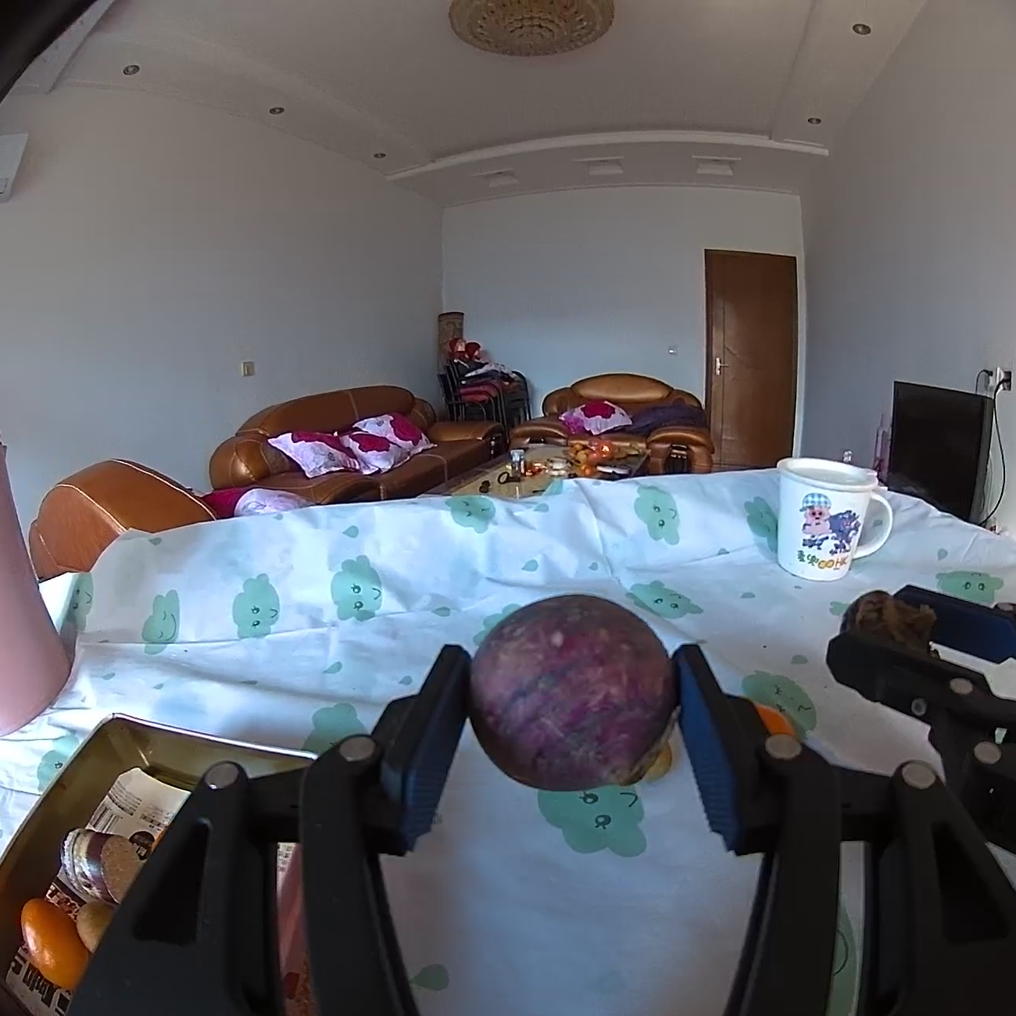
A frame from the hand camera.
How much jaw opening does the mottled purple fruit require?
Answer:
~4.5 cm
Please tell me the depth of the mottled purple fruit as seen from the camera.
Answer:
~9.3 cm
Find the distance between the cloth @ (520,911) and the camera.
Answer:
~13.5 cm
